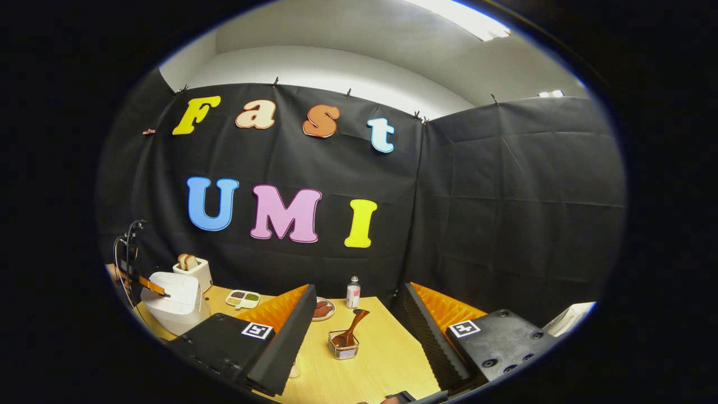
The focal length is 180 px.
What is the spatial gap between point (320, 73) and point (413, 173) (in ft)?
3.788

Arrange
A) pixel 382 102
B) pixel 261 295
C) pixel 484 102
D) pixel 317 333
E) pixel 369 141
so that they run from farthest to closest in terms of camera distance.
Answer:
pixel 484 102 > pixel 382 102 > pixel 369 141 > pixel 261 295 > pixel 317 333

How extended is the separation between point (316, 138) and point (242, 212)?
1.972 feet

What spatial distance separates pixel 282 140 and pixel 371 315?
3.488 feet

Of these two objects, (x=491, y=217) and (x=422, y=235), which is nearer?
(x=491, y=217)

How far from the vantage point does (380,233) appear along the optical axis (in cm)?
102.2

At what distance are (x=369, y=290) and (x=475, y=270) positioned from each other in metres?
0.628

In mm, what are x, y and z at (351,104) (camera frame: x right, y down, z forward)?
(-50, -747, 1000)

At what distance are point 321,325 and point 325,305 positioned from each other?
14.2 centimetres

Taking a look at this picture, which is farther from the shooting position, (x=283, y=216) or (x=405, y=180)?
(x=405, y=180)

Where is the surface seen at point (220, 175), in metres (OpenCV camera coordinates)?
(-0.732, -0.181, 0.722)

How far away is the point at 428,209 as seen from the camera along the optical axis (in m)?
1.019

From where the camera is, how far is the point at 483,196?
73.7cm

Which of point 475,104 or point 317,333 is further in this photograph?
point 475,104

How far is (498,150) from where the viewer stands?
0.681 meters

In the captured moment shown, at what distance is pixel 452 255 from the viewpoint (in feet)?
2.673

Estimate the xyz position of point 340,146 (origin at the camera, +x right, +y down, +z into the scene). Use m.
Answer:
(-0.107, -0.384, 0.969)

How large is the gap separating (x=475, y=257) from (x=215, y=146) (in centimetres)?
151.3

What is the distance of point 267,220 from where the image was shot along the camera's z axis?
32.12 inches

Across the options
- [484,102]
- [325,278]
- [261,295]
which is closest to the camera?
[261,295]

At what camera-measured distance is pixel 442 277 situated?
81.8cm

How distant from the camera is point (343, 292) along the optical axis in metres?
0.930

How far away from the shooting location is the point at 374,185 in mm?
1024
